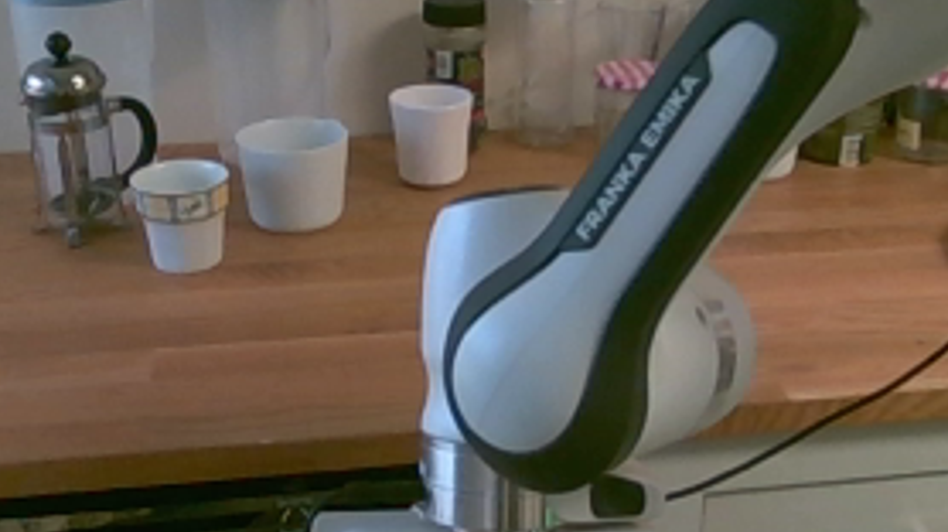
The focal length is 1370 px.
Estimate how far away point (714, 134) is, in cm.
56.0
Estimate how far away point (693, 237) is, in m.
0.57
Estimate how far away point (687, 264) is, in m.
0.57
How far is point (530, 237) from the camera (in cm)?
70.5
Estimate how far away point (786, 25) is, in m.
0.55
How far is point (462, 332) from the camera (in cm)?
61.5
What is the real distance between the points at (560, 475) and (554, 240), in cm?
10.3
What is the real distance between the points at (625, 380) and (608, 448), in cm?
3.2
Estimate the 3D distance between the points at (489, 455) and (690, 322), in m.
0.12
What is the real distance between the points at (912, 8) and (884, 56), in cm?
2.2
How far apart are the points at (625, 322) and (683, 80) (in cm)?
10.4
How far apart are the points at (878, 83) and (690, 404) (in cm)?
17.1
